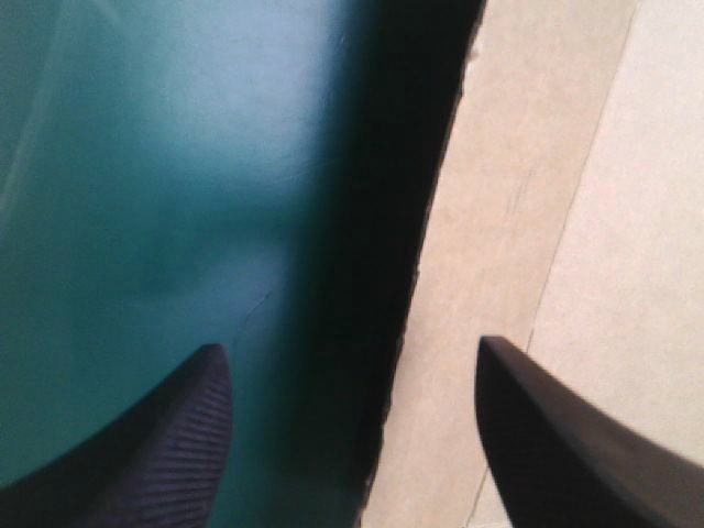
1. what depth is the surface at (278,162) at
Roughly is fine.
around 16 centimetres
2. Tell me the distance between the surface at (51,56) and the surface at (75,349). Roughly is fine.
around 8 centimetres
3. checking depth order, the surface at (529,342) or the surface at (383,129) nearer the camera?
the surface at (383,129)
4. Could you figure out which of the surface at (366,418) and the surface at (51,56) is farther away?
the surface at (366,418)
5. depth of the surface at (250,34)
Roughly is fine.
around 15 centimetres
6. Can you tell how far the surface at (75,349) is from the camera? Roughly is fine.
around 16 centimetres
